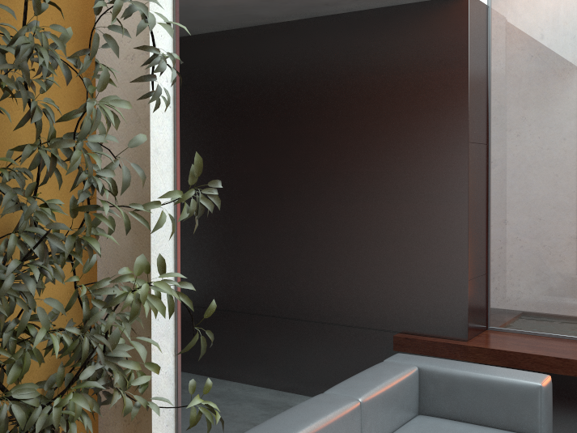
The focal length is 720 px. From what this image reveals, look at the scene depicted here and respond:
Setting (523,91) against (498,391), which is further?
(523,91)

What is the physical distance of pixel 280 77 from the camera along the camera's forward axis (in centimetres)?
577

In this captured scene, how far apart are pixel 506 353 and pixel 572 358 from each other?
402 millimetres

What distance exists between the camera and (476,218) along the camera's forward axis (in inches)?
204

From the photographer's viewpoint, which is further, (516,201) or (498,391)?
(516,201)

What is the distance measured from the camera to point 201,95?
620 centimetres

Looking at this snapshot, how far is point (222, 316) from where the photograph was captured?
20.4 feet

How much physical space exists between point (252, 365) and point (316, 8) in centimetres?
294

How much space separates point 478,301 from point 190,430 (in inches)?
88.4

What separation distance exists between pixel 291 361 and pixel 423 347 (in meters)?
1.19

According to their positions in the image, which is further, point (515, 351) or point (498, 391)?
point (515, 351)

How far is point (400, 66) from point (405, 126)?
1.44ft

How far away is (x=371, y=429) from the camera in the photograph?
12.0 feet

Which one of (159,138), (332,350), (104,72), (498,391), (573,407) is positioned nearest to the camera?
(104,72)

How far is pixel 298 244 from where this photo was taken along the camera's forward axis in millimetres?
5761

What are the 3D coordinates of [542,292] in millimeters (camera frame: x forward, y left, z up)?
(5265, -1822, -544)

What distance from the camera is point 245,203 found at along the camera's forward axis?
6011 mm

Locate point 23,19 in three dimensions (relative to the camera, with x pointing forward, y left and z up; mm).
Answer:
(1859, 702, 524)

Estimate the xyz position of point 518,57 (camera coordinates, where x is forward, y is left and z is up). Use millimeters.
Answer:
(5262, -1670, 1161)

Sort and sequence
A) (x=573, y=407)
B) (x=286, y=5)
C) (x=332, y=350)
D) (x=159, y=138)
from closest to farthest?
1. (x=159, y=138)
2. (x=573, y=407)
3. (x=286, y=5)
4. (x=332, y=350)

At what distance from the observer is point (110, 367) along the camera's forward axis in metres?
2.01

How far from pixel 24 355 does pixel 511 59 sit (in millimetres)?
4353

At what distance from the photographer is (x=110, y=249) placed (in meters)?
2.42
